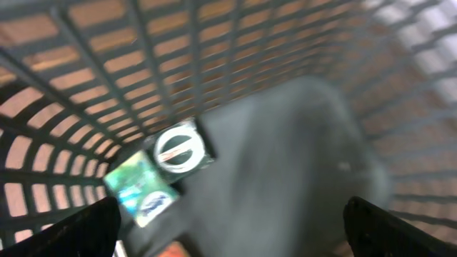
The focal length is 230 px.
- I'm teleoperating. How do I nudge the gripper in its own frame to get to the grey basket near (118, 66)?
[A] right 8.1cm, then down 3.9cm, then forward 10.0cm
[B] left 8.1cm, then up 3.9cm, then forward 10.0cm
[C] left 8.1cm, then down 3.9cm, then forward 10.0cm
[D] right 8.1cm, then up 3.9cm, then forward 10.0cm
- B
